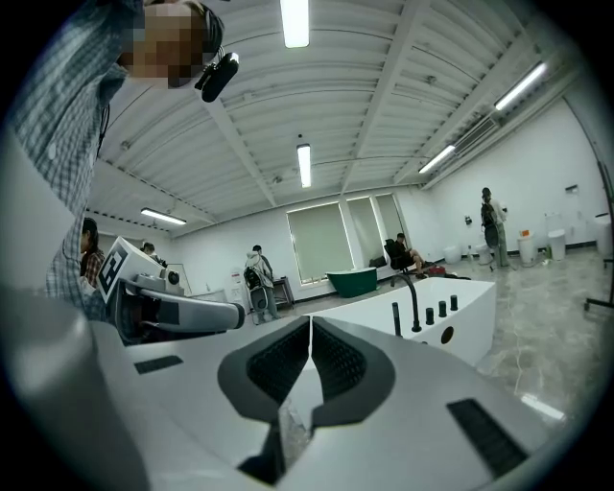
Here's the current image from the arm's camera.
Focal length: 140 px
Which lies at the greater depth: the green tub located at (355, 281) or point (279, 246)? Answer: Point (279, 246) is further away.
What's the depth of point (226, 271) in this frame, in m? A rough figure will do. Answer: 4.08 meters from the camera.
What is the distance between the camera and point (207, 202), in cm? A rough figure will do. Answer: Roughly 323 centimeters.
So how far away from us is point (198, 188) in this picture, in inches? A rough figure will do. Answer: Roughly 100 inches from the viewpoint.
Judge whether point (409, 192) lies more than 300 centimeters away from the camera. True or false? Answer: true
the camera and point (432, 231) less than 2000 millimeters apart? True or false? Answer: false
